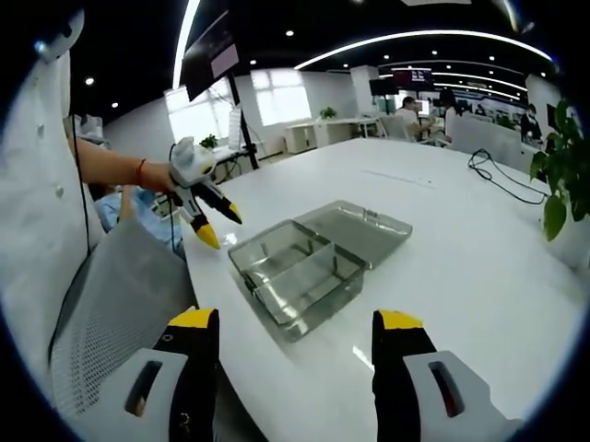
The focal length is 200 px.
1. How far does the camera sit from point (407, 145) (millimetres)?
Its depth is about 880 mm.
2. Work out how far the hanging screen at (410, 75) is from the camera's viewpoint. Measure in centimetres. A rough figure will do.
Somewhere near 165 cm.
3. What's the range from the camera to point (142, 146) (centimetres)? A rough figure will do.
Around 340 cm.
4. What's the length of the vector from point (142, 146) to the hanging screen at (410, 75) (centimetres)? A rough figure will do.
~556 cm
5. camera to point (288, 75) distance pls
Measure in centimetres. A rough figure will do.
It's about 443 cm away.
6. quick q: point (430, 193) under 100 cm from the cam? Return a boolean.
True
